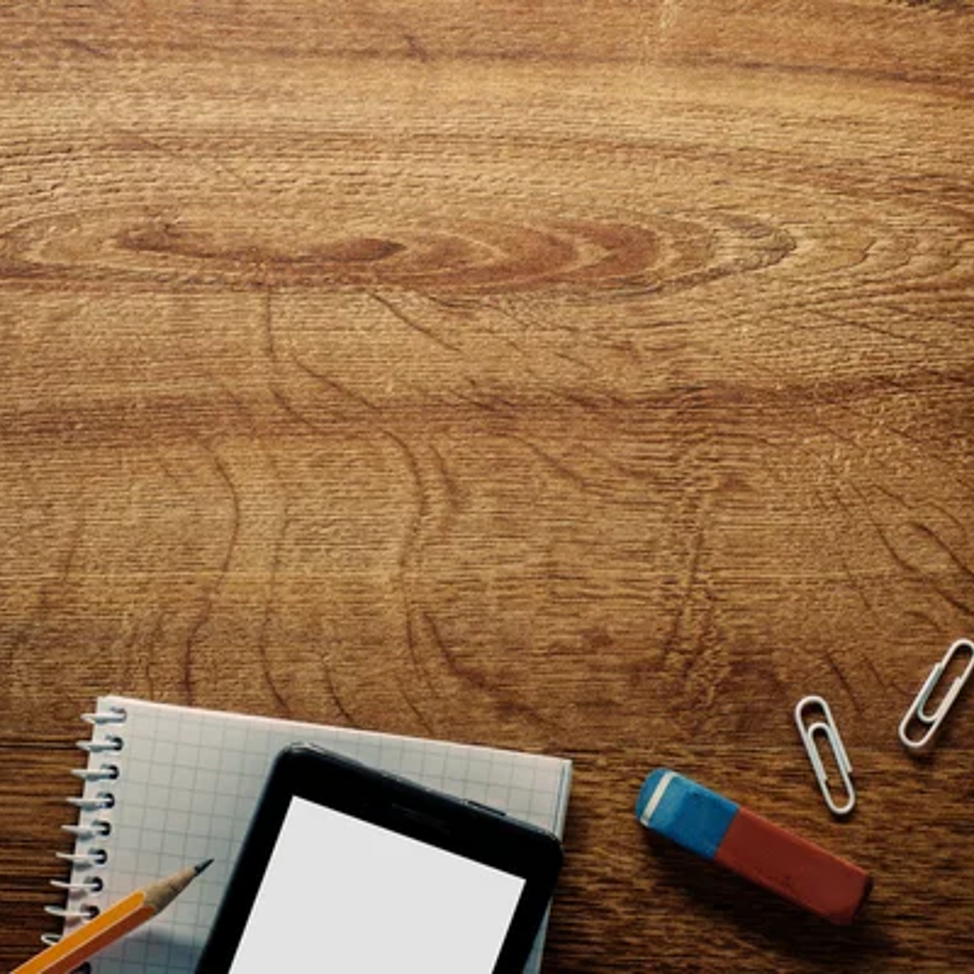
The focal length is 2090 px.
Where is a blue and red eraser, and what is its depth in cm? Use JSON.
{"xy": [751, 846], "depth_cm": 48.7}
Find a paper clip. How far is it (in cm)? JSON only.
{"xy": [836, 748], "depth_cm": 49.6}
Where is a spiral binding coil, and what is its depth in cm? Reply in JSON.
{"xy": [88, 821], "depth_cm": 49.7}
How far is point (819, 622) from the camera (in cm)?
49.8
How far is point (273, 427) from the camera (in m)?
0.496
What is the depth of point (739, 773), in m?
0.497
